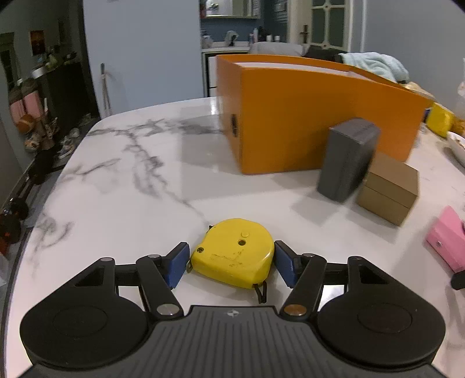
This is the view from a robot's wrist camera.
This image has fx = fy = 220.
Input: How wide is the yellow tape measure where the fingers would close on it? Answer in cm. Format: JSON
Output: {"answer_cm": 5.0}
Input: How much is the distance from the yellow tape measure located at (232, 253) to the marble table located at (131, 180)? Answer in cm. Format: JSON
Output: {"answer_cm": 17.1}
Input: What's the depth of the yellow tape measure in this frame? Answer in cm. Format: JSON
Output: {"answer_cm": 13.7}
Input: What's the distance to the marble table from the camera position? Answer in cm. Format: JSON
Output: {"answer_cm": 24.2}
